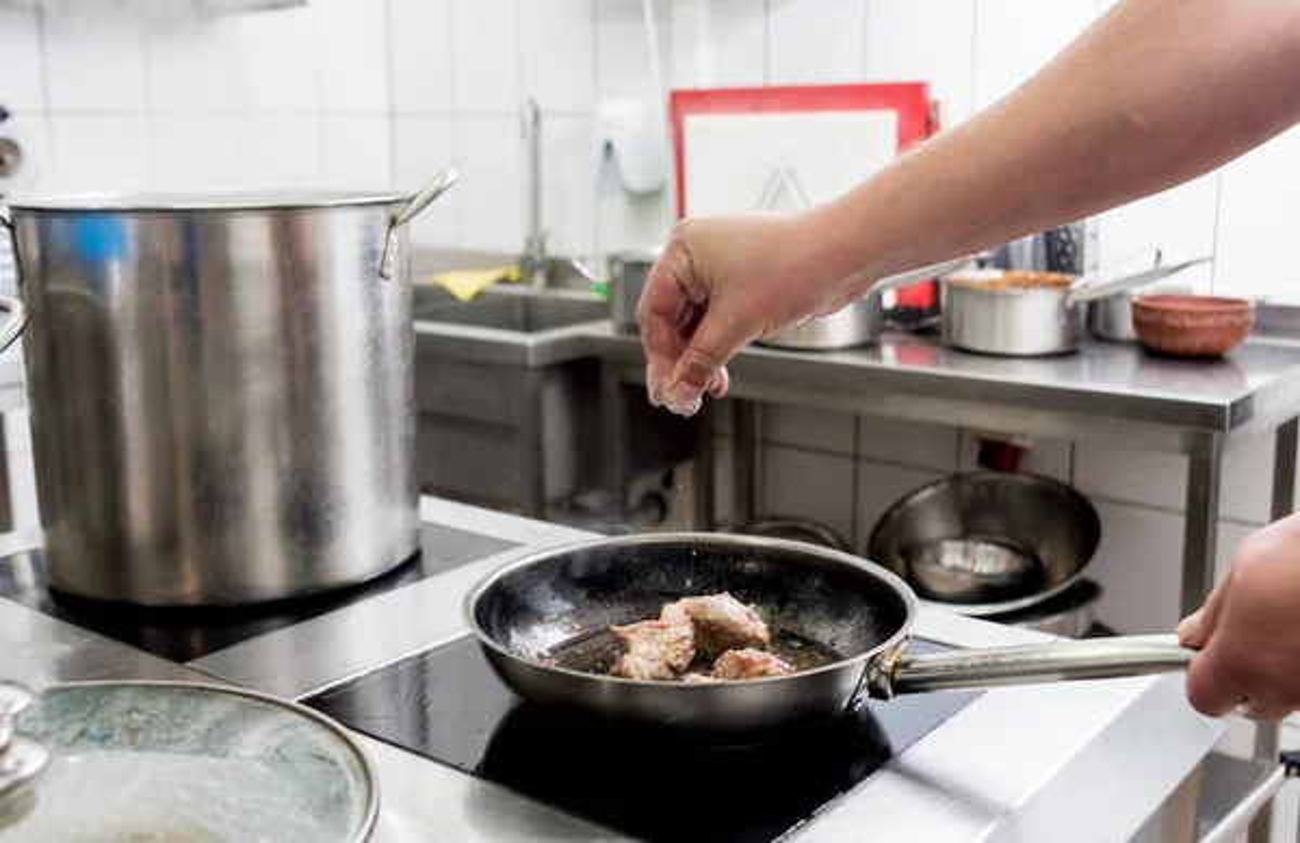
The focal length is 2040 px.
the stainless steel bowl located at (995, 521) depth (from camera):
2.7 metres
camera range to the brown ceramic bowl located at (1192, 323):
2.4 metres
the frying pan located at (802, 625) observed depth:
1.5 metres
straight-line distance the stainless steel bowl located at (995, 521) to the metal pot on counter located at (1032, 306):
0.3 metres
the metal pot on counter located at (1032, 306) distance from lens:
2.5 metres
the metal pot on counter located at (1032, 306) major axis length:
0.3 metres
